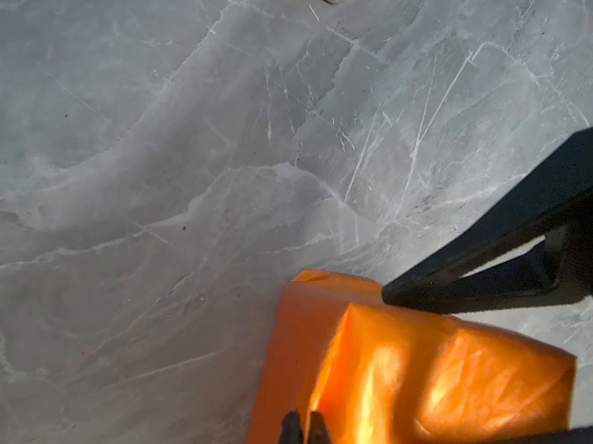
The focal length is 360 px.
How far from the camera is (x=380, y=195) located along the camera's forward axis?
0.249 meters

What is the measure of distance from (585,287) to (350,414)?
0.101m

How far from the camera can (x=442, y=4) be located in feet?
0.909

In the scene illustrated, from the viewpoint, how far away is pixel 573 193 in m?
0.098

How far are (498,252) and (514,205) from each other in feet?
0.047

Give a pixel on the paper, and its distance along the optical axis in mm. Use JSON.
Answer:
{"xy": [471, 385], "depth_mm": 104}

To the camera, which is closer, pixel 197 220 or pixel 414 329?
pixel 414 329

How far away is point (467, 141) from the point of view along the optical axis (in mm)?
271

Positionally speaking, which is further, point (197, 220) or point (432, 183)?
point (432, 183)

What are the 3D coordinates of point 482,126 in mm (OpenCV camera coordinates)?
(144, -69, 276)

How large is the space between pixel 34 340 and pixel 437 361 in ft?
0.650

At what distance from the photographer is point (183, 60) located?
22.3 centimetres

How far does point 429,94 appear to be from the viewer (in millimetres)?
266

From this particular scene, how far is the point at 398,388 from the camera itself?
0.333 feet

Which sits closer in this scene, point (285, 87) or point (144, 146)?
point (144, 146)

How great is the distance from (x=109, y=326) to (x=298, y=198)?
0.418 feet

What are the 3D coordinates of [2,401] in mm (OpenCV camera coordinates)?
(-147, 85, 185)

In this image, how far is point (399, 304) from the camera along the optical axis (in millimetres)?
130
